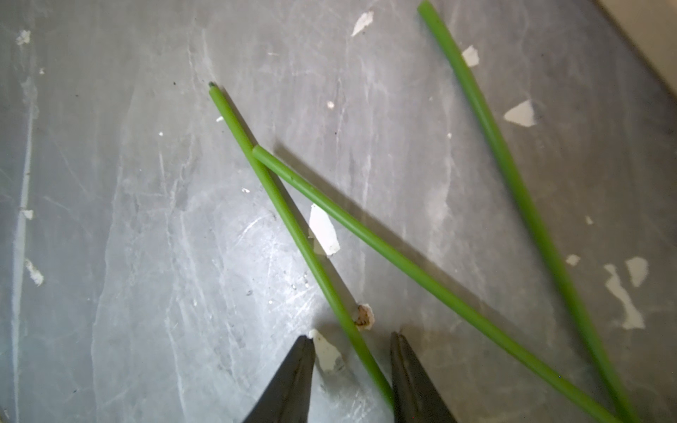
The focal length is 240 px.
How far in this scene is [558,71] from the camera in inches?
3.43

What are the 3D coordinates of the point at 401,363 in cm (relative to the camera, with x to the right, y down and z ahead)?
(1.8, 4.5, 7.7)

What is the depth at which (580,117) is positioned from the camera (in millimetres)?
87

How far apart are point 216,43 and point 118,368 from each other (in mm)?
148

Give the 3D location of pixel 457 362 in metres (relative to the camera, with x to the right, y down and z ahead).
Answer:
(0.044, 0.055, 0.093)

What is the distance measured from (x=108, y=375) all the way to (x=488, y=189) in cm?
18.9

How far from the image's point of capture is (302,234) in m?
0.100

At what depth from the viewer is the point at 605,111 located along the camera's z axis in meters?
0.086

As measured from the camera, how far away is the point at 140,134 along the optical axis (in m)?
0.110

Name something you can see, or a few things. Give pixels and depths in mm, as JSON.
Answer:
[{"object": "stem", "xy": [309, 252], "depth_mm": 99}]

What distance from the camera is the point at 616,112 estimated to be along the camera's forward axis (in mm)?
85

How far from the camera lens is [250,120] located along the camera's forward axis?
0.337 feet

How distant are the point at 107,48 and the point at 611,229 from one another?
223 mm

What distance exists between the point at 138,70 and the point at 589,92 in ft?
0.611

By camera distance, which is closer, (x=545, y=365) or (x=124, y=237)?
(x=545, y=365)

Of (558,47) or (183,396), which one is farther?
(183,396)

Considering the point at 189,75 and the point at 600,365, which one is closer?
the point at 600,365

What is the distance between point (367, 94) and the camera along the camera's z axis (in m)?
0.096
